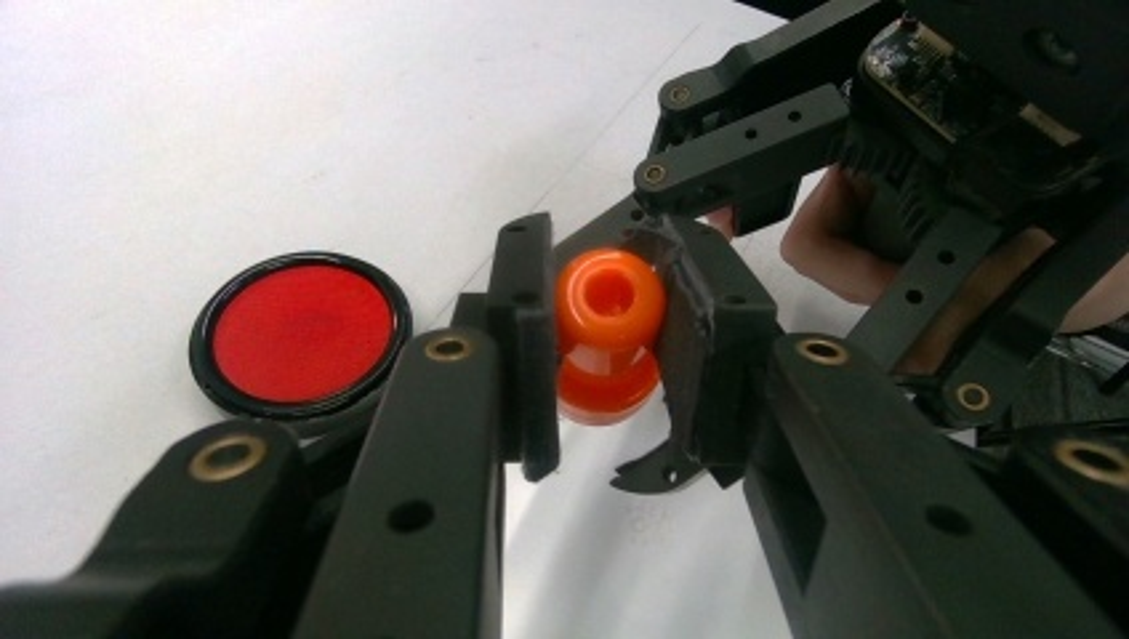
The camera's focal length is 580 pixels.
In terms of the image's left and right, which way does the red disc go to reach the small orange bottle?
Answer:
right
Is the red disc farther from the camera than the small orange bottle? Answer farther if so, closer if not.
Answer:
farther
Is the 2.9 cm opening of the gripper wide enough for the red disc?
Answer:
no
